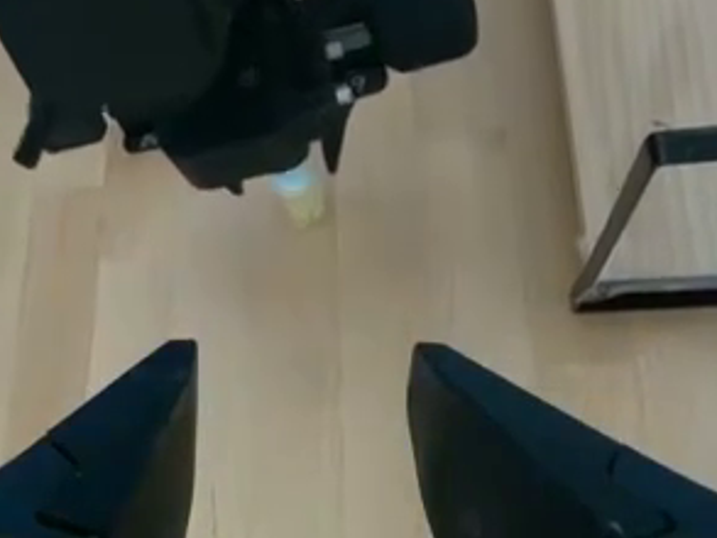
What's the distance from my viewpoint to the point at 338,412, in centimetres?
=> 41.0 cm
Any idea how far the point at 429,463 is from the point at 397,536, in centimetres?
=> 30.6 cm
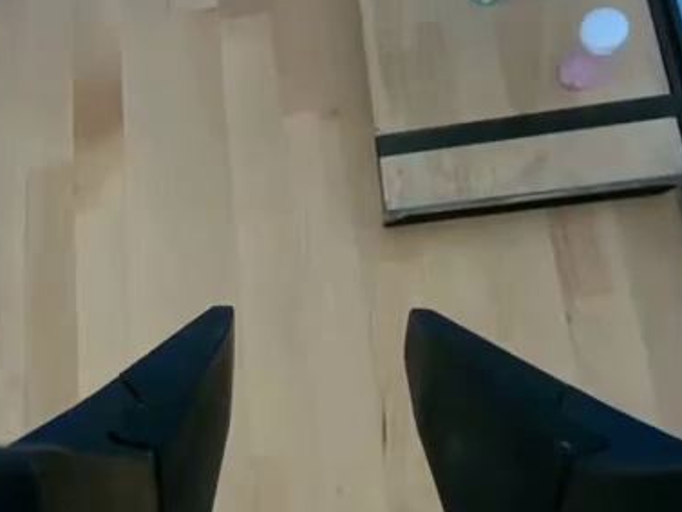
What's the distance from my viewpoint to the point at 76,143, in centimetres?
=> 49.2 cm
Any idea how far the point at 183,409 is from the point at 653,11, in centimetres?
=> 51.5 cm
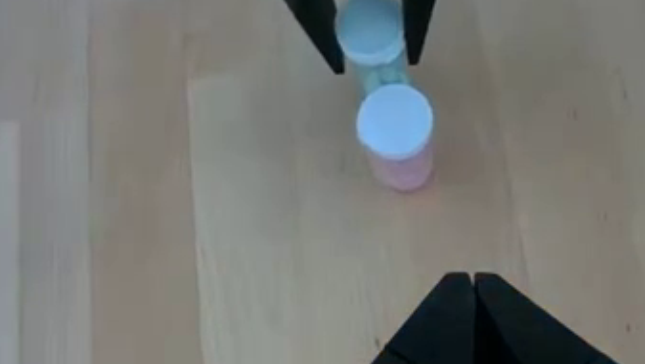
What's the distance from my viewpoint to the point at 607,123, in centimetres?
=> 26.0 cm
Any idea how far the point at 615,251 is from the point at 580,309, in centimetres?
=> 2.9 cm
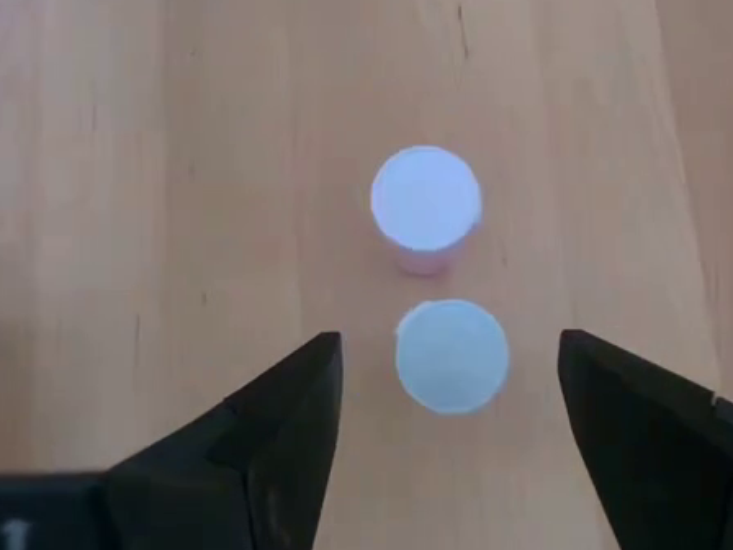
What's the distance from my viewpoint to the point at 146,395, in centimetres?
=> 19.1 cm
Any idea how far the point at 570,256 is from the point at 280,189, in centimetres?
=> 10.6 cm
